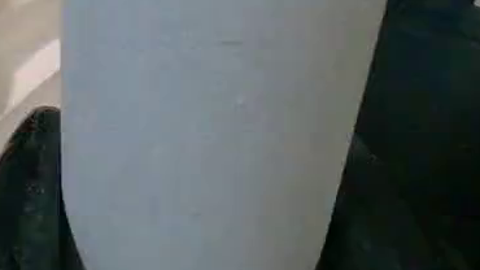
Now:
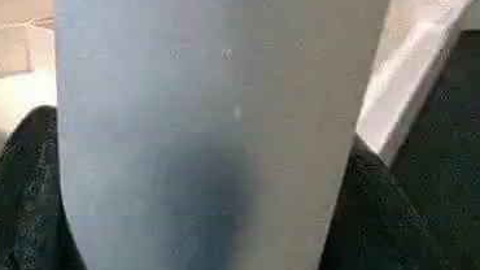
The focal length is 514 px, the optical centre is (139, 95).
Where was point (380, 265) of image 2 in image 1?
on the gripper
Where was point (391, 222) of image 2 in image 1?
on the gripper
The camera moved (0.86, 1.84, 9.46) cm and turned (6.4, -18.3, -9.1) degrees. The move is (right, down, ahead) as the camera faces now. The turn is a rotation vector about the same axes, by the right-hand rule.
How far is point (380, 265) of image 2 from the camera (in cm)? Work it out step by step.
Match in image 1: it moves with the camera, so can't triangulate
Depth ≈ 6.6 cm
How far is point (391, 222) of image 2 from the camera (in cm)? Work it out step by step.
Match in image 1: it moves with the camera, so can't triangulate
Depth ≈ 6.9 cm
